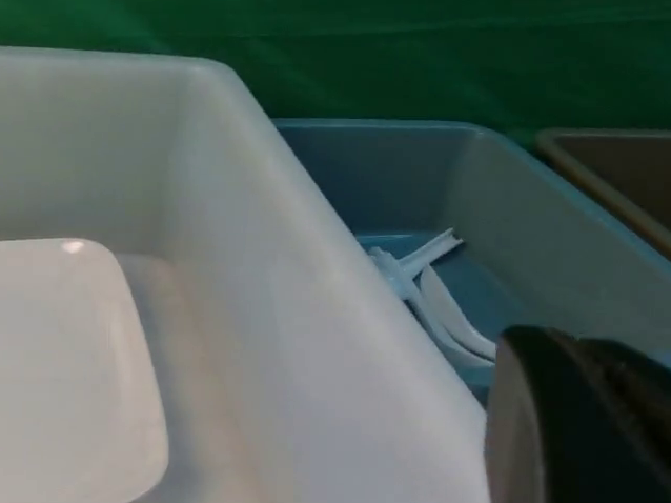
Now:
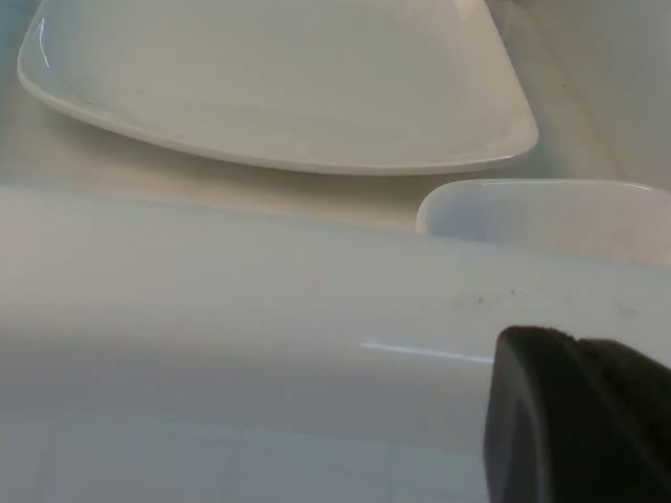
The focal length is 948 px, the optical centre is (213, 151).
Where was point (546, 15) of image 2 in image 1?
[186, 281]
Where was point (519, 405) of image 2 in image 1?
on the gripper
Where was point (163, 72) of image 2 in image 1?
out of view
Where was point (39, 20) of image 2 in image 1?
out of view
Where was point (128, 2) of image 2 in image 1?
out of view
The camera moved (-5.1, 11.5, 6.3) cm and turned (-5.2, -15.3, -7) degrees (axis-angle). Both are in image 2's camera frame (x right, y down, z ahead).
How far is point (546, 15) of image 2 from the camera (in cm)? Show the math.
Match in image 1: (186, 281)
Lens distortion: small
With the camera's turn undone = (186, 281) rotated by (5.2, 15.3, 7) degrees = (431, 208)
Parallax in y = 208 - 15 = 193 px
Pixels from centre = 208 - 151 = 57 px
Depth = (focal length * move down - pixels from centre * move ahead) / parallax = (948 * 11.5 - 57 * 6.3) / 193 = (10902 - 359.1) / 193 = 10542.9 / 193 = 54.6 cm
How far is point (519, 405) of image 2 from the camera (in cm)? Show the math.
Match in image 1: it moves with the camera, so can't triangulate
Depth by eye: about 10.1 cm
